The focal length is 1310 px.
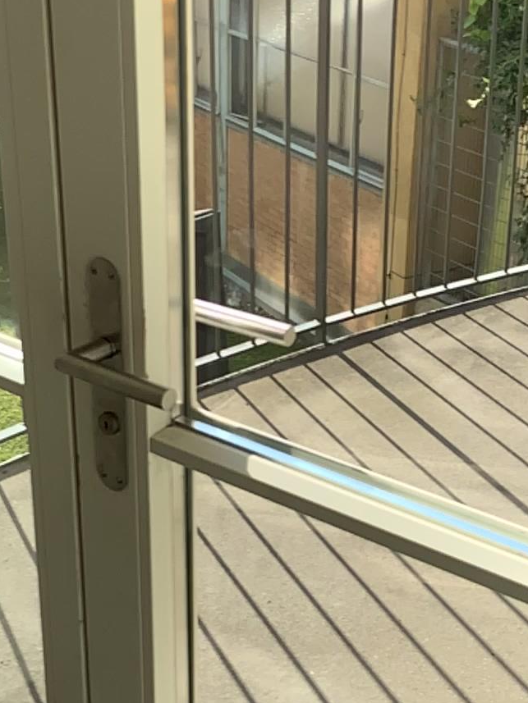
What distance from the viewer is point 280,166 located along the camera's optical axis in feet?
8.77

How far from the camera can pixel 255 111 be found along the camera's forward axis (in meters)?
2.56

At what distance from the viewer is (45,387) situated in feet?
4.08

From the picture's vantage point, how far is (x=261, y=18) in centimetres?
250

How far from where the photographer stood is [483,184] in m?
3.39

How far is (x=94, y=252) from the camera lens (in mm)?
1161

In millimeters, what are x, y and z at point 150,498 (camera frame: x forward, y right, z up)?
(1259, -109, -142)

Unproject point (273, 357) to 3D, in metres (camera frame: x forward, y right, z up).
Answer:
(2.86, 0.02, -0.01)

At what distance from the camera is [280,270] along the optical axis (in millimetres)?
2783

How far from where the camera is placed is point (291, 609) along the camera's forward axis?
254 centimetres

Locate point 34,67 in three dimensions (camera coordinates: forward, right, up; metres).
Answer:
(1.14, -0.20, 0.24)

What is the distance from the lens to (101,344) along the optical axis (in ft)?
3.93
